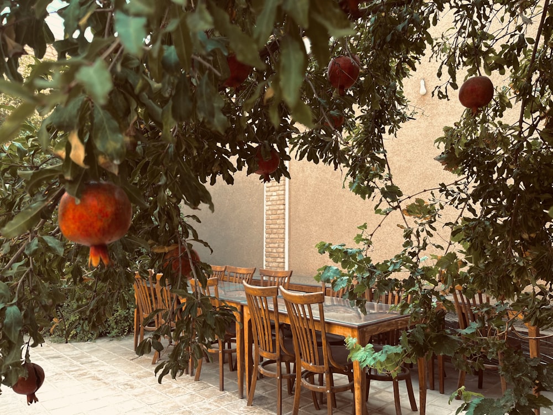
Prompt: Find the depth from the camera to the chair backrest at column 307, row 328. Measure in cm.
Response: About 443.4 cm from the camera.

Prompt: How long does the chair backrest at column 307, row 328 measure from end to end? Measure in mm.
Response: I make the chair backrest at column 307, row 328 about 550 mm.

